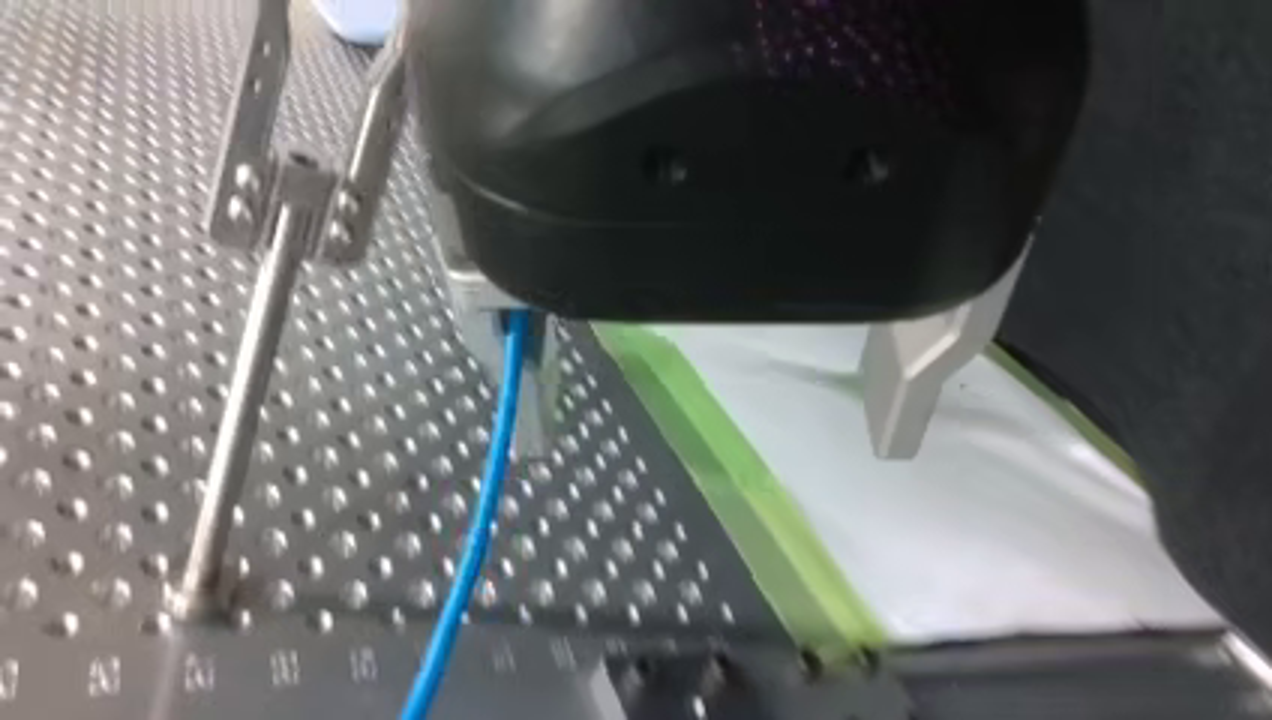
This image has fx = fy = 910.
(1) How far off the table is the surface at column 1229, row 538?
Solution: roughly 0.028m
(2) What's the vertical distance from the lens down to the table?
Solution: roughly 0.197m
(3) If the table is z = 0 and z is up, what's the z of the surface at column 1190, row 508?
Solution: roughly 0.020m
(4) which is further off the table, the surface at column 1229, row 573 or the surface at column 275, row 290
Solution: the surface at column 275, row 290
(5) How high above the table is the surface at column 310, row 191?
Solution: roughly 0.119m
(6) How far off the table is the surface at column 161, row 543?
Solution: roughly 0.000m
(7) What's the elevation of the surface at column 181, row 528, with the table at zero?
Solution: roughly 0.000m
